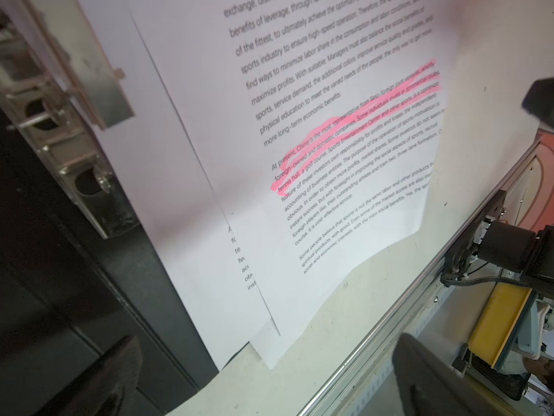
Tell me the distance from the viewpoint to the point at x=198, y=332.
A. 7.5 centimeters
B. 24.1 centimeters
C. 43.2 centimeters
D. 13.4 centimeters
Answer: D
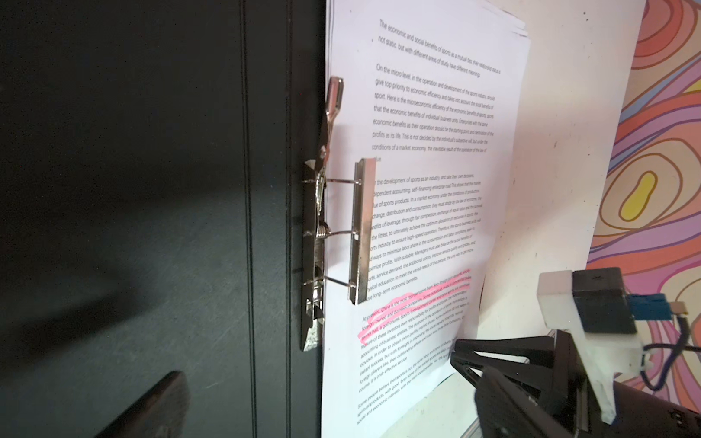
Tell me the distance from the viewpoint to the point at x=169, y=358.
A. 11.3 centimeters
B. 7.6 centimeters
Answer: A
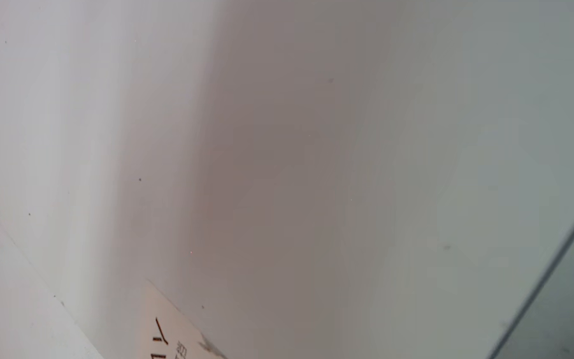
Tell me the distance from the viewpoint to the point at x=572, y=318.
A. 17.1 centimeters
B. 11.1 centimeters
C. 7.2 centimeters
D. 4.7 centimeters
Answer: B
